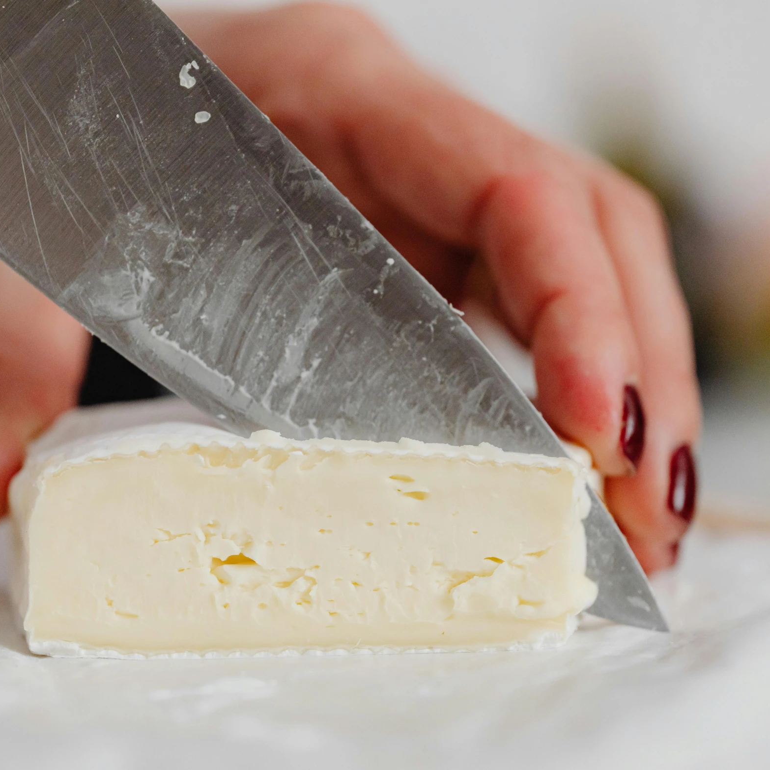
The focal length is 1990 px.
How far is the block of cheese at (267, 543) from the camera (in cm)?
28.0
